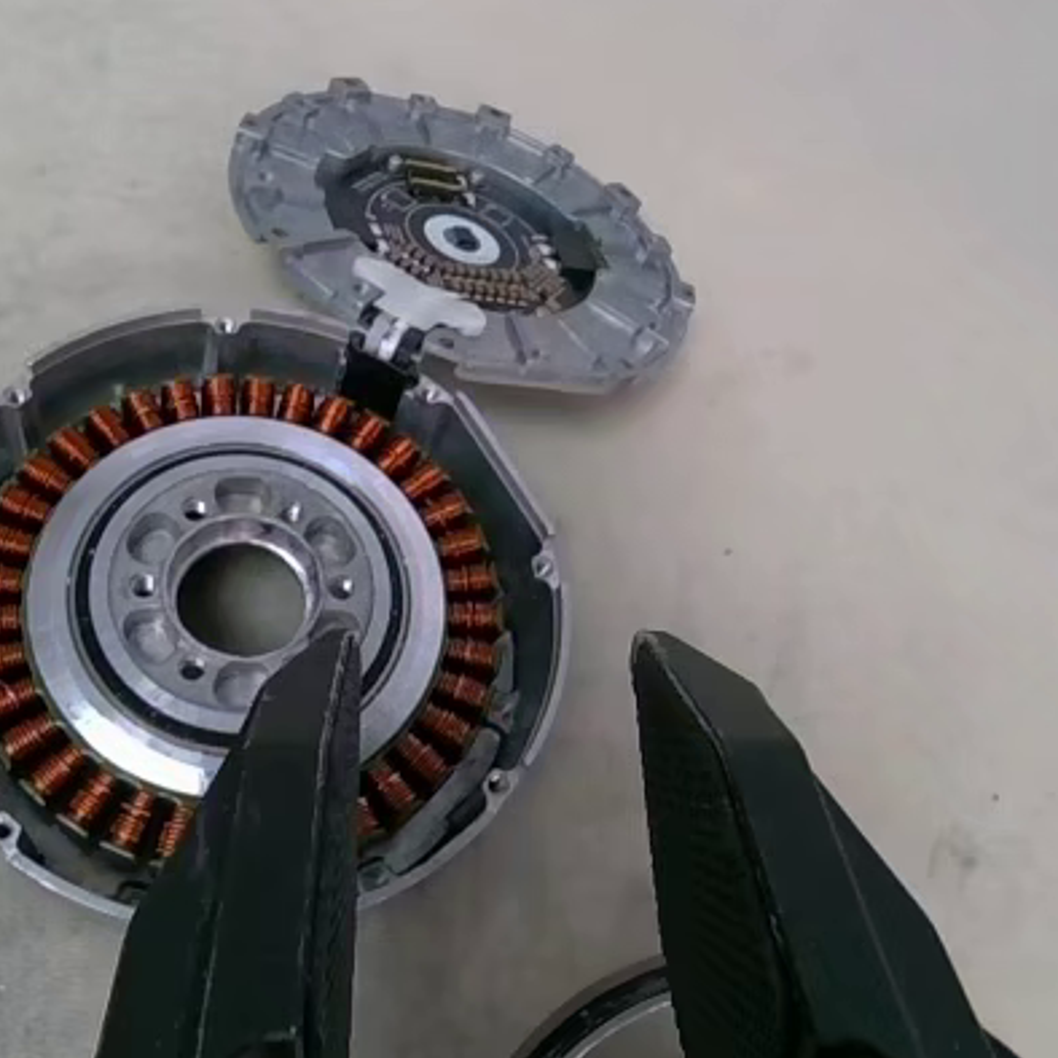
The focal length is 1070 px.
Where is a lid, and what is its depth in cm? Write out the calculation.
Position in the image: (345, 175)
Endpoints: (239, 128), (680, 339)
Size in pixels = √((680 - 239)² + (339 - 128)²) = 489 px
Physical size ≈ 7.9 cm
Depth = focal length · physical size / size in pixels = 1070 · 7.9 / 489 = 17.3 cm
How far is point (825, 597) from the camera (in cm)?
16.8
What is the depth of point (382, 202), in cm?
17.7
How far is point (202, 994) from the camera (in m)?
0.06
